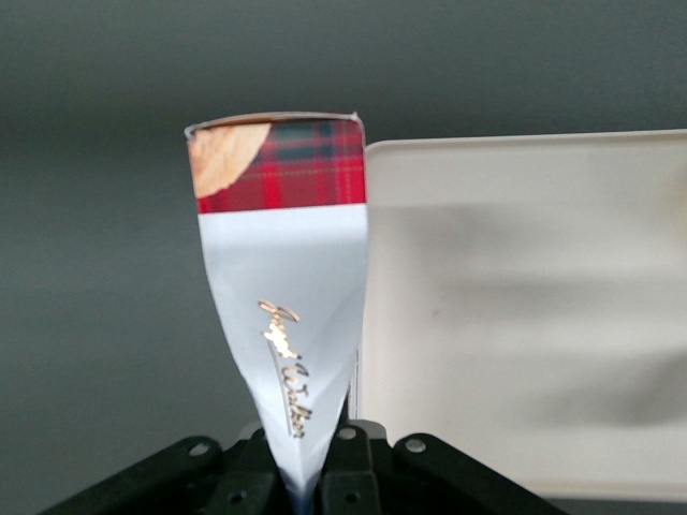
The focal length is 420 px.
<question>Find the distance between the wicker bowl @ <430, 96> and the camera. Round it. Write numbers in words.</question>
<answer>no wicker bowl in view</answer>
<question>Camera distance of the spot at pixel <625, 253>? No need to be exact. Write numbers in words.</question>
<answer>three hundred six millimetres</answer>
